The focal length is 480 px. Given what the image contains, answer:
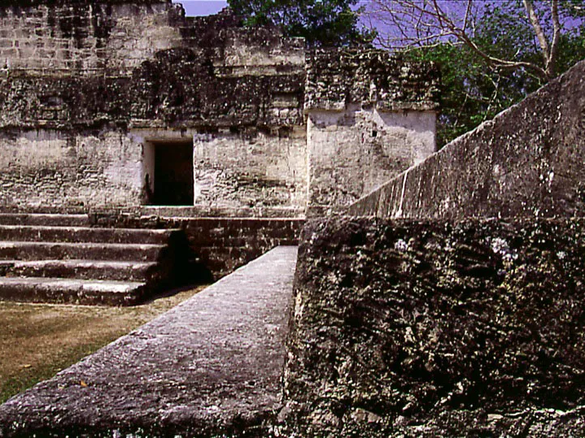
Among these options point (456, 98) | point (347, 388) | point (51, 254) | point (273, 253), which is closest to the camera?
point (347, 388)

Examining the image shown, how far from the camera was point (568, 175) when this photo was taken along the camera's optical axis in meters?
0.92

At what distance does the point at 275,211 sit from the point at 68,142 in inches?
154

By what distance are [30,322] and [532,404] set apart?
488cm

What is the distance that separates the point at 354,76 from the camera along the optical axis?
6.97 metres

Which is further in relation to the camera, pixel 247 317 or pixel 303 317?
pixel 247 317

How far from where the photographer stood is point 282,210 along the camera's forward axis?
714 cm

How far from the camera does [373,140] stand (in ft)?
23.1

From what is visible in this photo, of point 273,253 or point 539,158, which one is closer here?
point 539,158

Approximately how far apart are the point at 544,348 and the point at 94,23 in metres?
13.1

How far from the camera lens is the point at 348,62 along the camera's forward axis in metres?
6.89

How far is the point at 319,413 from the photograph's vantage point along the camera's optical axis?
2.79 ft

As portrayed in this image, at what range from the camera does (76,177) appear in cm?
825

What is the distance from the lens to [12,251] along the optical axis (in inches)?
255

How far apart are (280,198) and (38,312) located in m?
3.96

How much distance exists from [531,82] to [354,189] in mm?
10783

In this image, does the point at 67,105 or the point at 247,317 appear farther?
the point at 67,105

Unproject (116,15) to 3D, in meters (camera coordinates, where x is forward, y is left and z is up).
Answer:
(11.72, 4.28, 4.95)

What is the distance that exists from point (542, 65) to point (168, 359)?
51.7 feet

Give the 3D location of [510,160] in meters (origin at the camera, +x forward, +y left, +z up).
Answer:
(1.23, -0.57, 0.15)

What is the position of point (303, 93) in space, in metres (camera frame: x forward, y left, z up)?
(7.65, -0.17, 2.01)

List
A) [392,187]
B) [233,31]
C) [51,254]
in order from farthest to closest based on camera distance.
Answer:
[233,31] > [51,254] > [392,187]

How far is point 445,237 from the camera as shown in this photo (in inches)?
32.0
